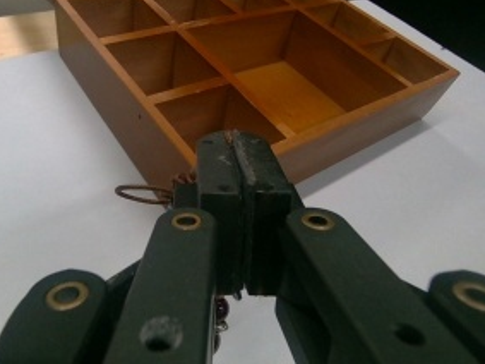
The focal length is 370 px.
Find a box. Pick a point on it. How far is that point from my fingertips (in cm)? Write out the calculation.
Where the fingertips would meet: at (223, 164), depth ~ 11.2 cm
Box: at (233, 48), depth ~ 31.3 cm
Forward = object depth - fingertip depth = 31.3 - 11.2 = 20.1 cm
Right of the fingertips ~ 2.7 cm
Down from the fingertips ~ -9.4 cm
Distance = sqrt(forward**2 + right**2 + down**2) = sqrt(20.1**2 + 2.7**2 + (-9.4)**2) = 22.4 cm
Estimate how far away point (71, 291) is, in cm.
6.0
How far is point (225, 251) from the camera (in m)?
0.084
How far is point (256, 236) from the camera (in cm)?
8.3
